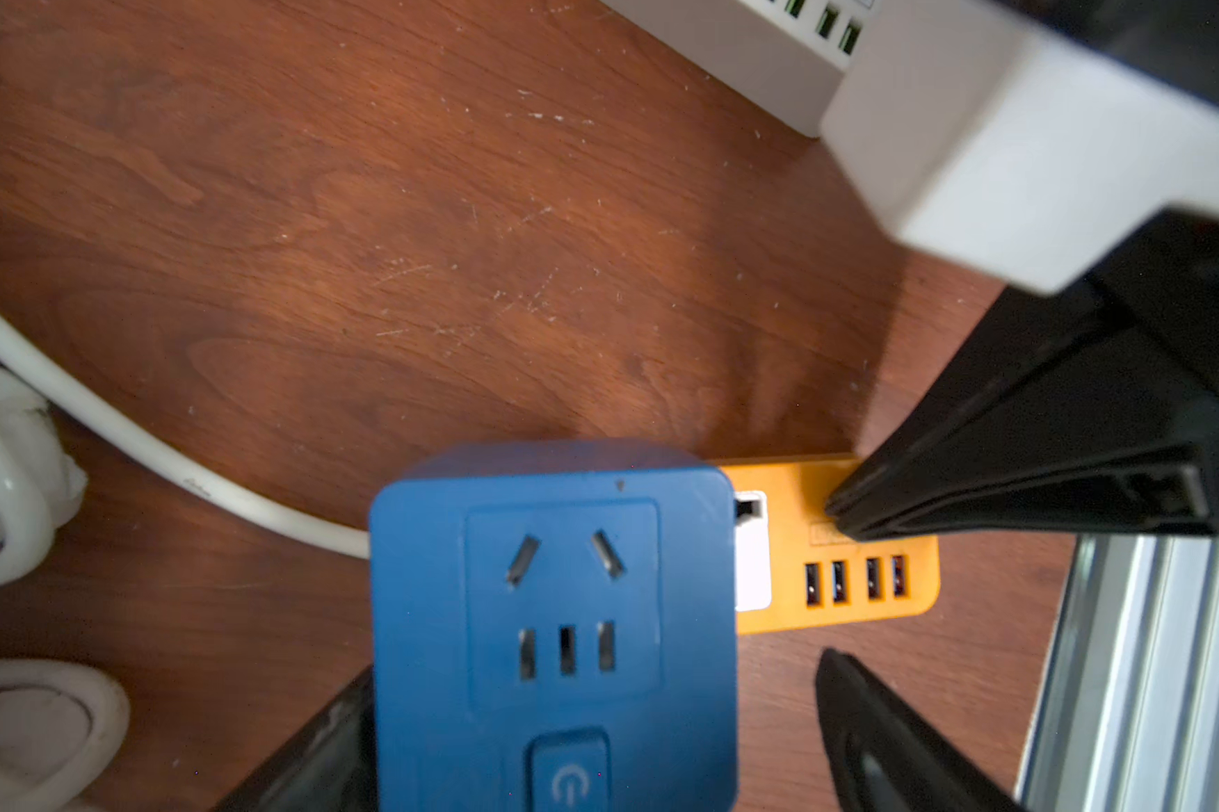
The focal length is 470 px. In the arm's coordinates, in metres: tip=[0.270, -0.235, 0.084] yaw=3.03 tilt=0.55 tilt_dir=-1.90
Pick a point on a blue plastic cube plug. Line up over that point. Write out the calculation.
Blue plastic cube plug: pixel (554, 629)
Going straight down, the gripper lands at: (617, 668)
Offset right in the picture ≈ -0.013 m
Offset up in the picture ≈ 0.014 m
Picture right, in the arm's axes = (cos(yaw), sin(yaw)) = (cos(3.03), sin(3.03)) = (-0.994, 0.111)
Picture up, in the arm's axes = (-sin(yaw), cos(yaw)) = (-0.111, -0.994)
Move = offset right · picture right + offset up · picture up = -0.013 · (-0.994, 0.111) + 0.014 · (-0.111, -0.994) = (0.011, -0.015) m
New position = tip + move = (0.270, -0.235) + (0.011, -0.015) = (0.281, -0.250) m
Length of the move = √(0.011² + (-0.015)²) = 0.019 m
Lined up already (within 0.02 m)? 0.019 < 0.02, so yes
